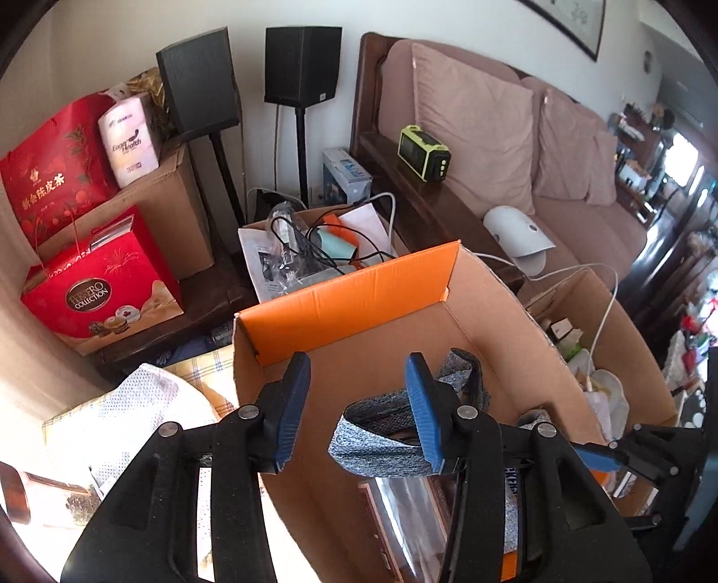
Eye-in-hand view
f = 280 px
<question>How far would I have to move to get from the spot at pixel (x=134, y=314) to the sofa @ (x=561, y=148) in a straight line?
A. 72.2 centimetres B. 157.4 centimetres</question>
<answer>B</answer>
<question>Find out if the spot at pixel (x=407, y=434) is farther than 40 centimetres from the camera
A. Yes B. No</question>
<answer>B</answer>
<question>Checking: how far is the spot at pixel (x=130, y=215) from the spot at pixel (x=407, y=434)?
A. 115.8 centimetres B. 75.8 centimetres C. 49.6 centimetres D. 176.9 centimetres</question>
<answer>C</answer>
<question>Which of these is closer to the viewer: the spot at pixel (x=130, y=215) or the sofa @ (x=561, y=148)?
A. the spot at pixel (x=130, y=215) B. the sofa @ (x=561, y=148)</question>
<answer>A</answer>
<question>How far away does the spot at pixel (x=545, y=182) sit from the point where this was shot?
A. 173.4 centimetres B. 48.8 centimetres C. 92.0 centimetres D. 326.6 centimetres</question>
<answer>C</answer>
